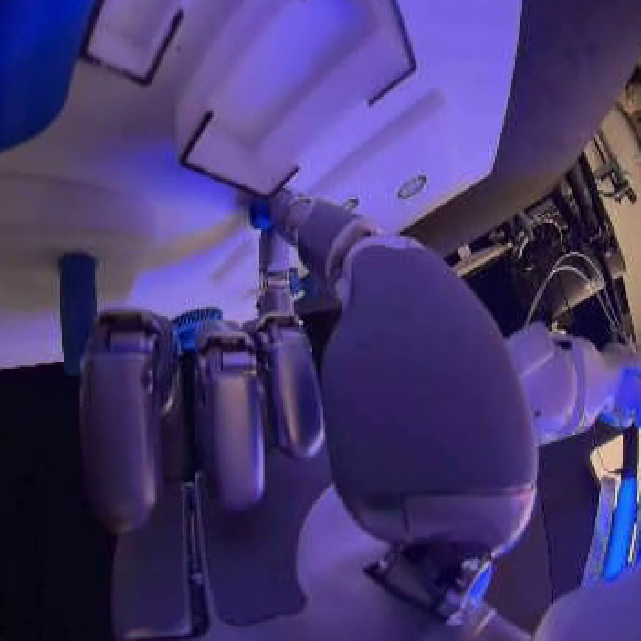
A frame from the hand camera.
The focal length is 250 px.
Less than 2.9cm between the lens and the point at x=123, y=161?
No

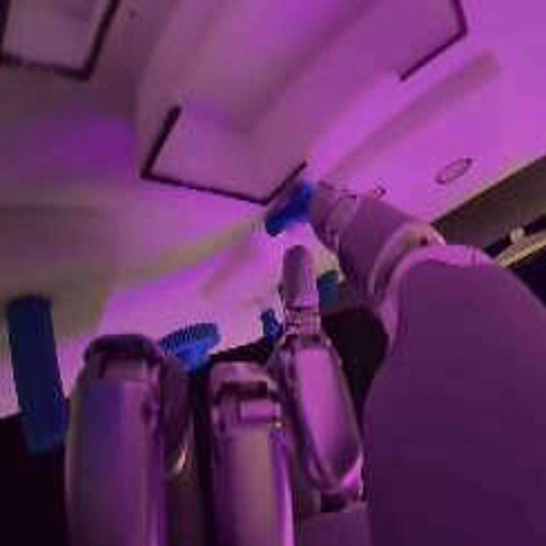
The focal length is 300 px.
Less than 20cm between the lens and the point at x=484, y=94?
Yes

